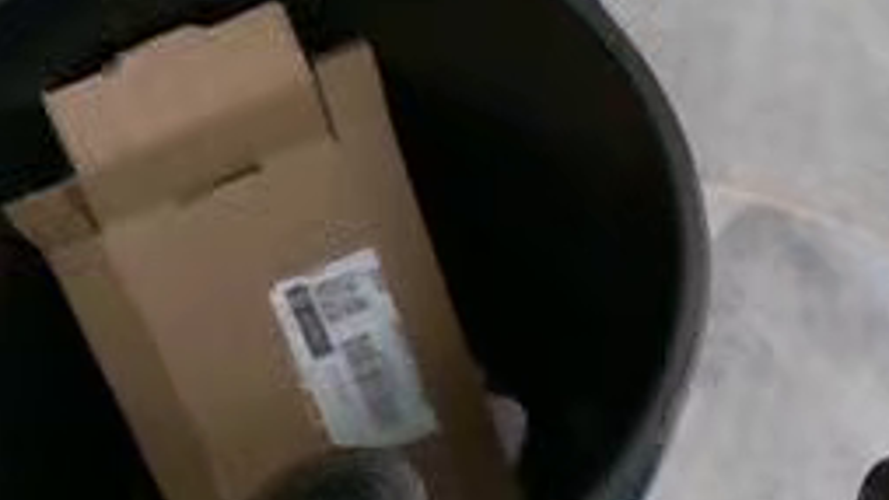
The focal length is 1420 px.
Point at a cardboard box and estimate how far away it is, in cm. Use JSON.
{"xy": [232, 236], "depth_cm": 58.3}
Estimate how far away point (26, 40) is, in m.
0.51
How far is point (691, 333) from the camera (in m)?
0.45
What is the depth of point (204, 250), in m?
0.58
